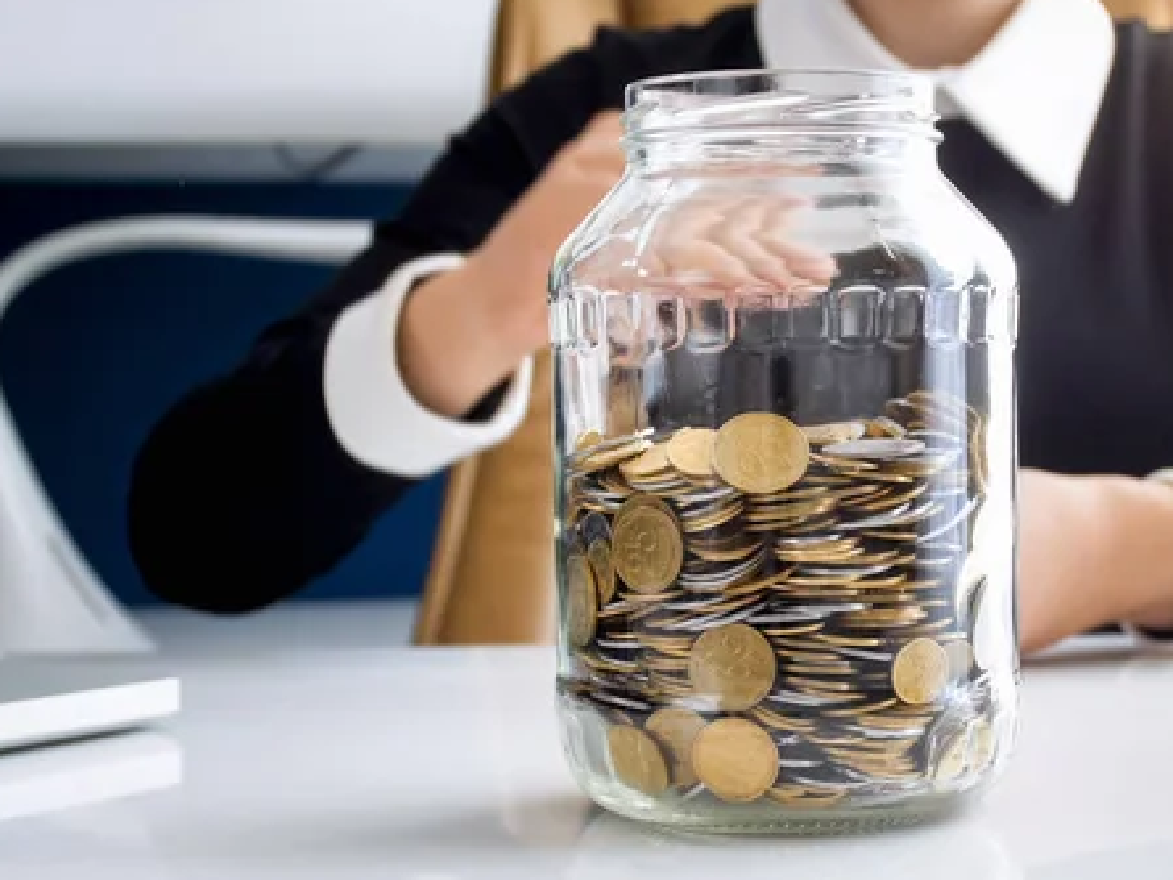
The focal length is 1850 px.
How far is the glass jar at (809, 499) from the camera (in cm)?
34.5
